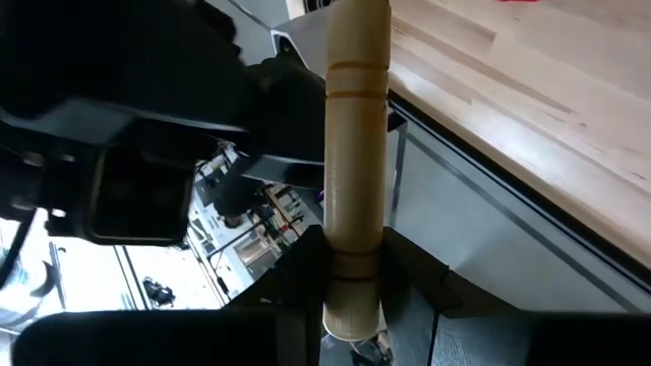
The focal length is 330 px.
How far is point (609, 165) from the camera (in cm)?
35.7
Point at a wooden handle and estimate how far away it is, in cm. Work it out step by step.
Location: (360, 16)
Endpoints: (326, 168), (384, 171)
Apparent size = √((384 - 326)² + (171 - 168)²) = 58 px
Actual size ≈ 1.5 cm
Distance from the camera = focal length · actual size / apparent size = 330 · 1.5 / 58 = 8.5 cm
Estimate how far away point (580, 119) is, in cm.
35.5
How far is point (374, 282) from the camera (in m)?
0.09
